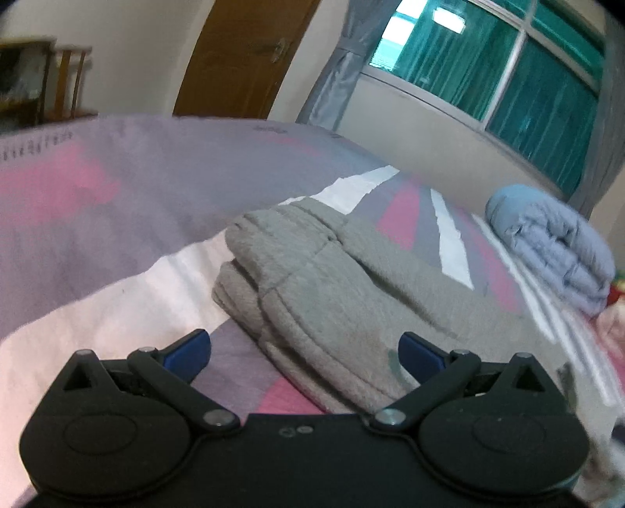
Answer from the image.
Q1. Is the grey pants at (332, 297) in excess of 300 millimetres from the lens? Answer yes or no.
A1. no

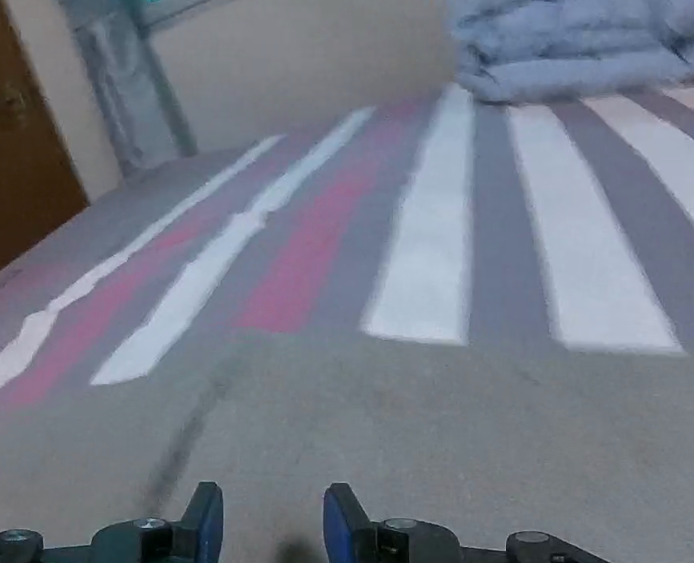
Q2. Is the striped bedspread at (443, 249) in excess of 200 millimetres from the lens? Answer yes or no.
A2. yes

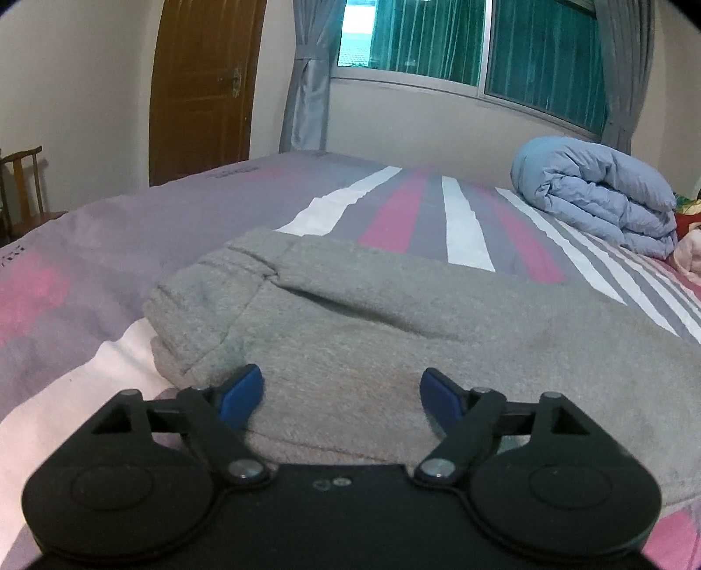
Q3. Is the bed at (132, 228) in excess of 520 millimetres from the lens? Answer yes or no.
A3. no

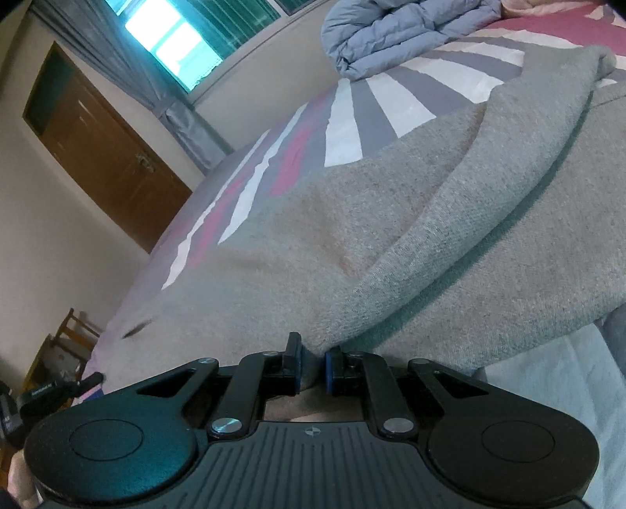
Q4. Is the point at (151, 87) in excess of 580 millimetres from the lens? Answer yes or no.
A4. yes

